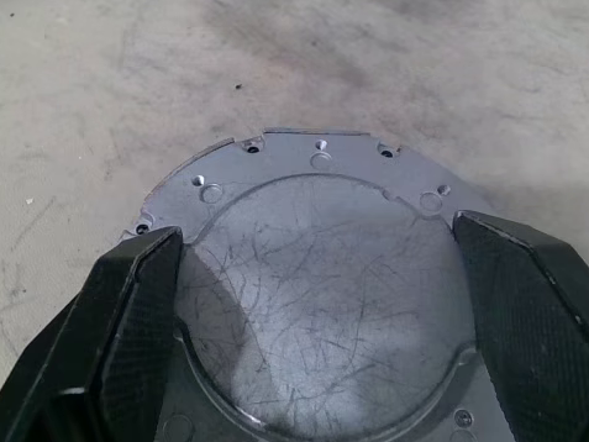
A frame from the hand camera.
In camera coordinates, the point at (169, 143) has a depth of 6.3 in.
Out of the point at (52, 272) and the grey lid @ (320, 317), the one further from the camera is the point at (52, 272).
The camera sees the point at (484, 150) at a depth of 6.2 in.
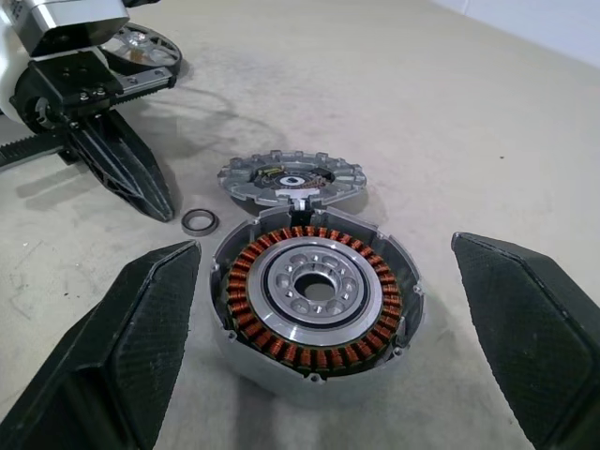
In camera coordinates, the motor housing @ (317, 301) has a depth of 6.1 in.
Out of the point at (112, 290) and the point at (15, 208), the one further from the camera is the point at (15, 208).
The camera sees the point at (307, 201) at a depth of 7.6 in.
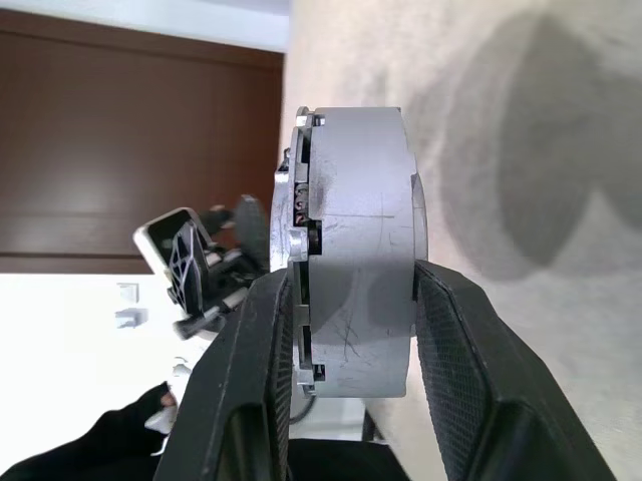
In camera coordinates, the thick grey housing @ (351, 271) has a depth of 3.8 in.
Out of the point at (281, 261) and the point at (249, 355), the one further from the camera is the point at (281, 261).
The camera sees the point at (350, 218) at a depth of 3.9 in.
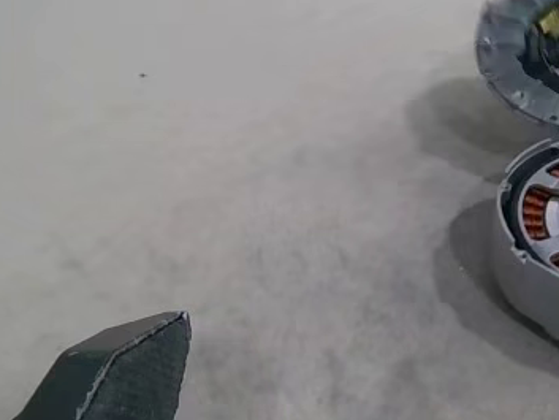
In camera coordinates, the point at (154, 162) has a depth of 11.8 in.
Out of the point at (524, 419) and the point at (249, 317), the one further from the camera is the point at (249, 317).
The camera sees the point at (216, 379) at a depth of 7.8 in.
